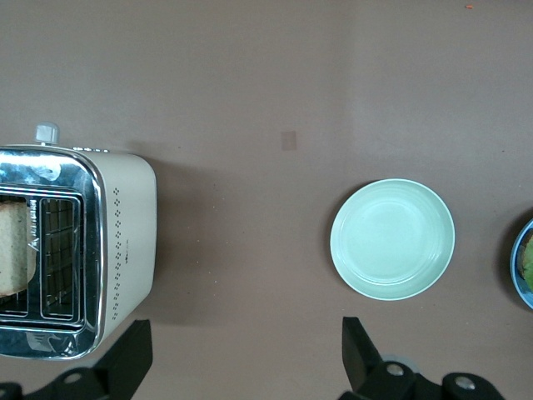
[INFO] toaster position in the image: column 75, row 249
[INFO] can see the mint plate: Yes
